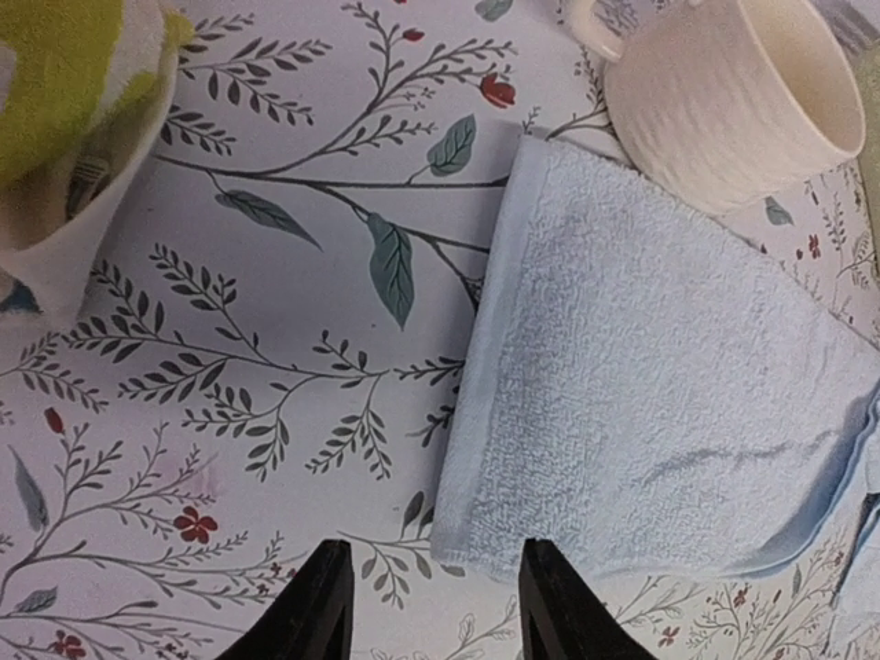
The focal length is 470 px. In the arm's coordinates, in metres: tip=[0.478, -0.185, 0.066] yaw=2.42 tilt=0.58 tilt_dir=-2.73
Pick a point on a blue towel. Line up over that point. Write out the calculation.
Blue towel: at (662, 418)
Spot straight below the gripper: (388, 486)
Gap right in the image ≈ 0.119 m
Gap up in the image ≈ 0.017 m
Image right, in the arm's axes = (cos(yaw), sin(yaw)) = (cos(2.42), sin(2.42)) = (-0.751, 0.661)
Image up, in the arm's axes = (-sin(yaw), cos(yaw)) = (-0.661, -0.751)
Move = gap right · image right + gap up · image up = 0.119 · (-0.751, 0.661) + 0.017 · (-0.661, -0.751) = (-0.101, 0.066) m
Goal = tip + move = (0.478, -0.185) + (-0.101, 0.066) = (0.377, -0.119) m
Distance to move = √((-0.101)² + 0.066²) = 0.121 m
Already lined up (within 0.02 m)? 0.121 ≥ 0.02, so no
